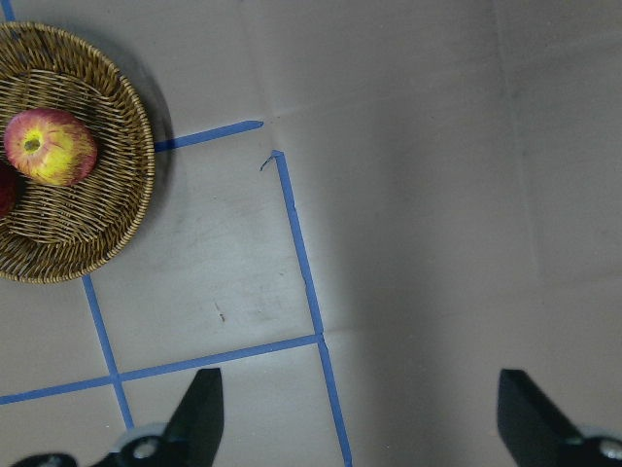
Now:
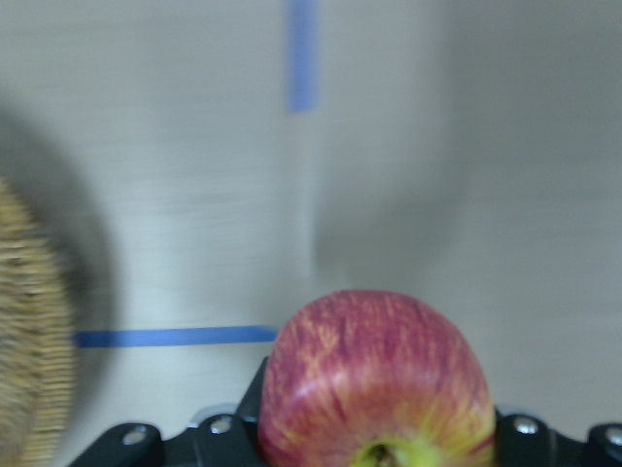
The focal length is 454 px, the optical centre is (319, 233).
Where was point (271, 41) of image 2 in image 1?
out of view
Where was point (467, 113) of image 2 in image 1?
out of view
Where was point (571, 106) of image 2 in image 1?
out of view
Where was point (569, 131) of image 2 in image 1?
out of view
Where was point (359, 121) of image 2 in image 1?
out of view
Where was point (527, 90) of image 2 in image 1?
out of view
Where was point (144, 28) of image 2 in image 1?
out of view
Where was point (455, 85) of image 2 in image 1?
out of view
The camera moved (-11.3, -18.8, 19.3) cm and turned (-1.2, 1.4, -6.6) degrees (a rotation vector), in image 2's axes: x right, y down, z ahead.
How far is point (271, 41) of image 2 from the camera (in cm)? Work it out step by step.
Same point in image 1: out of view, so can't triangulate
Depth ≈ 22.9 cm
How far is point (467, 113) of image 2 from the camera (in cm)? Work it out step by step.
Same point in image 1: out of view, so can't triangulate
Depth ≈ 23.4 cm
